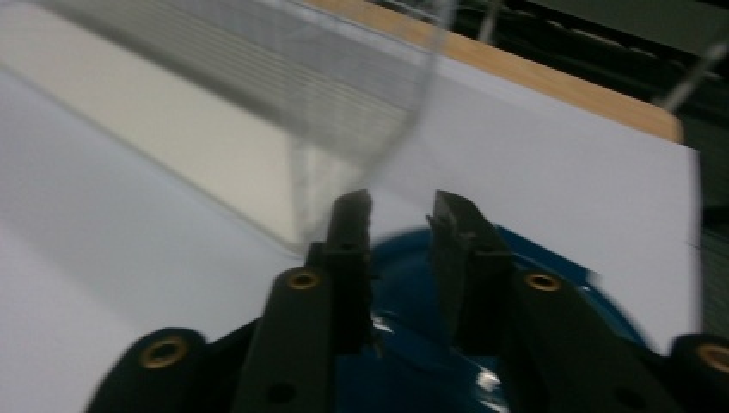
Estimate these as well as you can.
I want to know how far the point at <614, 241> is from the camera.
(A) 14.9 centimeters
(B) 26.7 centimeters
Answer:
B
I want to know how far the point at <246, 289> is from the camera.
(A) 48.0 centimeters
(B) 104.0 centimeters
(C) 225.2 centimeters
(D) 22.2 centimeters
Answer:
D
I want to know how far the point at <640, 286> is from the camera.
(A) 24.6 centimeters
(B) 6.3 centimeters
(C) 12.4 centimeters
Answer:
A
